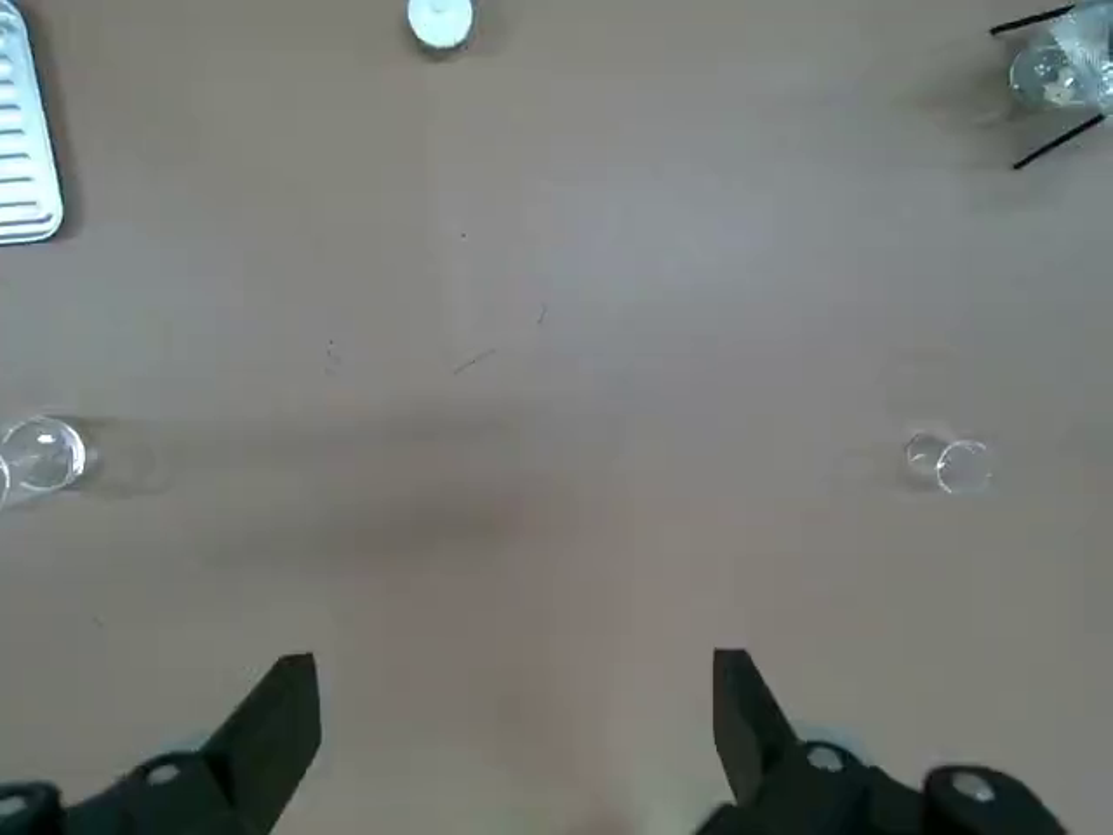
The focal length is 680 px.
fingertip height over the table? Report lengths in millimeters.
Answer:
478
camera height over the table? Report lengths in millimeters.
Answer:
623
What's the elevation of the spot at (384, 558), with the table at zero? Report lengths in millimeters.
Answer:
0
